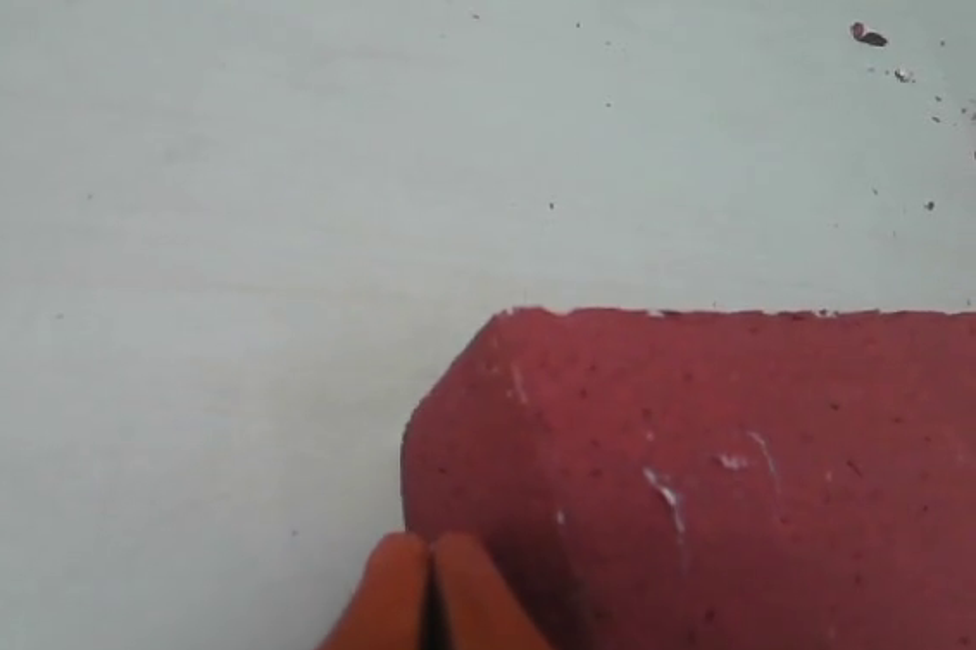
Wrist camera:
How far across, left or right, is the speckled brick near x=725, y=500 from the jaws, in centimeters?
Roughly 3.9 centimeters right.

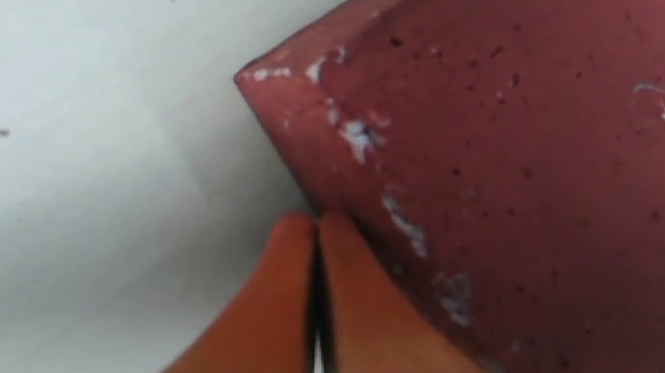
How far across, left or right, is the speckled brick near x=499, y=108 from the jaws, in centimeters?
Roughly 3.1 centimeters right.

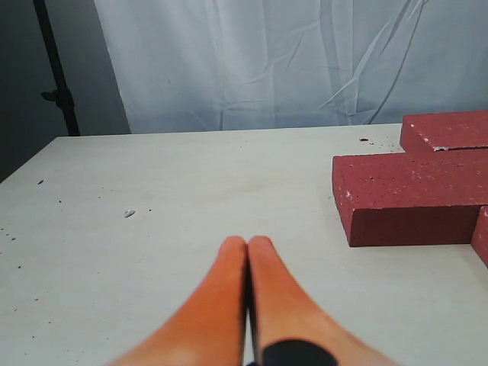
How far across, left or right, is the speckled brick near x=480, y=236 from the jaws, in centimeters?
Roughly 23.4 centimeters right.

